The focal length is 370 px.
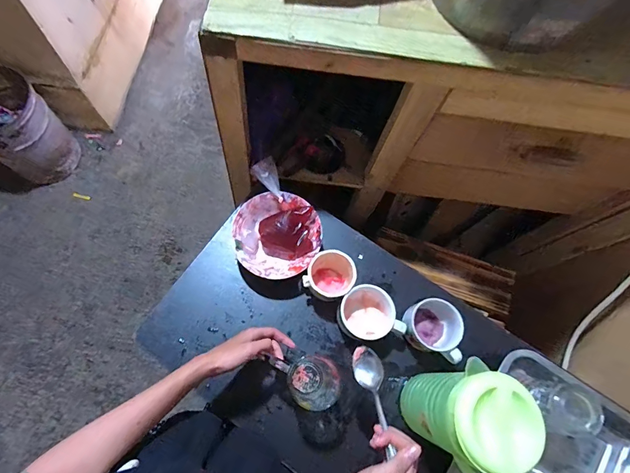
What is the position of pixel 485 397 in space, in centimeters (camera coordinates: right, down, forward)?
(19.3, 18.5, 43.5)

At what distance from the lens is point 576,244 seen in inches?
33.36

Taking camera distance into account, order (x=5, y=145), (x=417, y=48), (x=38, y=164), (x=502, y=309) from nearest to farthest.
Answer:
(x=417, y=48)
(x=502, y=309)
(x=5, y=145)
(x=38, y=164)

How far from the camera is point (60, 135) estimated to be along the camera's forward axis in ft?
4.275

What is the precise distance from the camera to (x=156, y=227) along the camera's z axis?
1.387 metres

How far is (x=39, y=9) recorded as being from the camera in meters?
1.137

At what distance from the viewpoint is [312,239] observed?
63.7 centimetres

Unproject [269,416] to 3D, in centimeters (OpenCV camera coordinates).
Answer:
(-7.7, 29.4, 58.4)

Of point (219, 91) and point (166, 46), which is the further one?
point (166, 46)

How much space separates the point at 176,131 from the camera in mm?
1513

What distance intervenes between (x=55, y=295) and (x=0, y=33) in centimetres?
88.9

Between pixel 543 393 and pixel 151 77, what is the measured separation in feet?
5.609

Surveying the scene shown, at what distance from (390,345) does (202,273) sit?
355 millimetres

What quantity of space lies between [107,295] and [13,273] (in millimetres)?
369

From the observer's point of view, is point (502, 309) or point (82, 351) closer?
point (502, 309)

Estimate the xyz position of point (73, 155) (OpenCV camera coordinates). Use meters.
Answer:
(-0.960, -0.320, 1.380)

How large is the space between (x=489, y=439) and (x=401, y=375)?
210 mm

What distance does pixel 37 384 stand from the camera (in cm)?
115.7

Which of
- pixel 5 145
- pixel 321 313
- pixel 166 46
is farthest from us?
pixel 166 46

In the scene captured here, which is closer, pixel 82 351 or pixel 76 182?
pixel 82 351

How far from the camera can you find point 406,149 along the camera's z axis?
0.658m

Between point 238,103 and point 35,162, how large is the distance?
3.733 feet

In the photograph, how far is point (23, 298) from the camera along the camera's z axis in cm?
123.2
